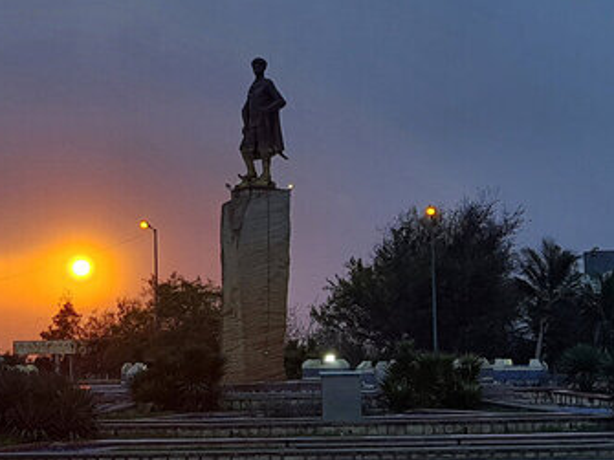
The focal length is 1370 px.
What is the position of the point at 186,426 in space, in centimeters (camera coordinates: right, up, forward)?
(-251, -408, 2847)

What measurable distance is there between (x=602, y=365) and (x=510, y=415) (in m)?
10.2

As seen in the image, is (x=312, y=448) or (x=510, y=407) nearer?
(x=312, y=448)

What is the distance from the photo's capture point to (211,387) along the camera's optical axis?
113 feet

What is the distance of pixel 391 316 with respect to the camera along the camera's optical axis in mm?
71601

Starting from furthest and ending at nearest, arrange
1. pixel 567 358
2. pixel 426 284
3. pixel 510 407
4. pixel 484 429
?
pixel 426 284, pixel 567 358, pixel 510 407, pixel 484 429

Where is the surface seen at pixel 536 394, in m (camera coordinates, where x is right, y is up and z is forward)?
(6.80, -4.91, 41.58)

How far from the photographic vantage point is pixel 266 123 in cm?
3757

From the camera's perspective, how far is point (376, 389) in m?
38.7

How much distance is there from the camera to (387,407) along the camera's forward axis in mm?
34923

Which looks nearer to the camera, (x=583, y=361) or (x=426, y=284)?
(x=583, y=361)

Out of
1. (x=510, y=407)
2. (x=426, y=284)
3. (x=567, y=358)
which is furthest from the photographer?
(x=426, y=284)

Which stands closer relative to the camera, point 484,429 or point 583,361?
point 484,429

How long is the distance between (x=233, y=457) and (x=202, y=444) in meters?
2.76

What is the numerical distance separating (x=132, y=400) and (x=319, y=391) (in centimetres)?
623

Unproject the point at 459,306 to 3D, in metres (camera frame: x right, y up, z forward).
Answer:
(7.58, -3.85, 69.52)

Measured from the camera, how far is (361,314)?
252 feet

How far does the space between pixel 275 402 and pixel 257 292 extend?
3.69 metres

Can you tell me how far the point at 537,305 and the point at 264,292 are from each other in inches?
1638

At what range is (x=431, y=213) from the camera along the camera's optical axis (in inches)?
1585

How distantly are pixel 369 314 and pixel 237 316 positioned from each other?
1521 inches

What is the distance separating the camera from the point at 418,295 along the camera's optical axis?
70251 mm

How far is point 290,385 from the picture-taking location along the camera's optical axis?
3540cm
